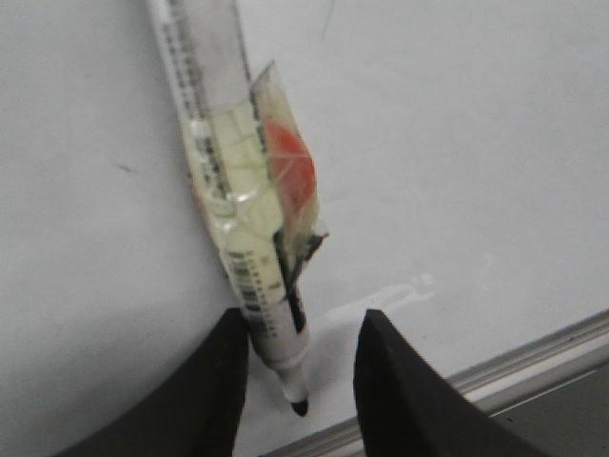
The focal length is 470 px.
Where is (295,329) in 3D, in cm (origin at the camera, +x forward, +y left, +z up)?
(11.4, 0.2, -2.9)

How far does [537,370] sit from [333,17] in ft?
0.456

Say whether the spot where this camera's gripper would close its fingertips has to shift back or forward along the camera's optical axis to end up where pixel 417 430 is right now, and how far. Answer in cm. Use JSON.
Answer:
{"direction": "back", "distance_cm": 4.8}

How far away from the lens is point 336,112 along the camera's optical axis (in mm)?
121

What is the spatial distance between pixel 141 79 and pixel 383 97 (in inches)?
2.33

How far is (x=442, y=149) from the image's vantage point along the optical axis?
0.131 m

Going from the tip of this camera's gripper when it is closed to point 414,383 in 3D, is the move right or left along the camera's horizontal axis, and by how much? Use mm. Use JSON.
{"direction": "right", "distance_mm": 19}

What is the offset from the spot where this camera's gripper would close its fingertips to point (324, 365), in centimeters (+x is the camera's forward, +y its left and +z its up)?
(3.3, -0.6, -1.6)

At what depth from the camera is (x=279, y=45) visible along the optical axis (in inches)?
4.37

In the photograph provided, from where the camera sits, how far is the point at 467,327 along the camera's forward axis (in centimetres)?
15.7

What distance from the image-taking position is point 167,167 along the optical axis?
0.365 ft

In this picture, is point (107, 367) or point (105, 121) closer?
point (105, 121)

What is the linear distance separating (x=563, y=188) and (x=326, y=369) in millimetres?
93

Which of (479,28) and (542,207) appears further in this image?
(542,207)

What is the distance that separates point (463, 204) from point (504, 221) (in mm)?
16

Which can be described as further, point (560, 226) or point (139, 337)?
point (560, 226)

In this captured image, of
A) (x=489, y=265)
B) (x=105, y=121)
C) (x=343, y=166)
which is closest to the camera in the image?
(x=105, y=121)

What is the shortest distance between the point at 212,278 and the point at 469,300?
0.084m

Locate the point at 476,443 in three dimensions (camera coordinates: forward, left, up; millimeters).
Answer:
(65, -24, -32)

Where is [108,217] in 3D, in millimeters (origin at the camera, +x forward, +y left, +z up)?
(112, 47, -2)

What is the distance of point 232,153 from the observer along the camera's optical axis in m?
0.087

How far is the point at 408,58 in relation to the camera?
0.120 meters

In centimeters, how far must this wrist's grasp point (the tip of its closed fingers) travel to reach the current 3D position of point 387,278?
3.9

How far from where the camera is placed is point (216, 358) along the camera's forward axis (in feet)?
0.291

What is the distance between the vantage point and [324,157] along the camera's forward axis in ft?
0.406

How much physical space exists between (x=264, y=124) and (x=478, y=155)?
7.0 centimetres

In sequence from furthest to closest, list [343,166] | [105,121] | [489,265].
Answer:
1. [489,265]
2. [343,166]
3. [105,121]
